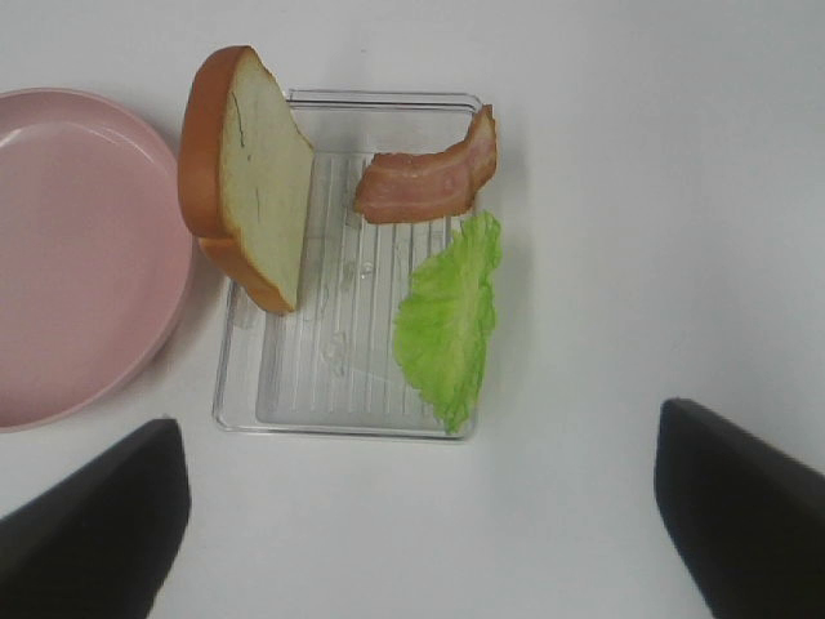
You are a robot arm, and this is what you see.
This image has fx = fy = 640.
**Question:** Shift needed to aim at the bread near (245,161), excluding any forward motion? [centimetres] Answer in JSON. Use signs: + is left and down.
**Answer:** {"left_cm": 7.2, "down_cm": -2.1}

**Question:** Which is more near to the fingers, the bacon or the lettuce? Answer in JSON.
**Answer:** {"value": "lettuce"}

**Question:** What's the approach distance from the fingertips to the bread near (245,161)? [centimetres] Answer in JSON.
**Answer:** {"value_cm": 19.4}

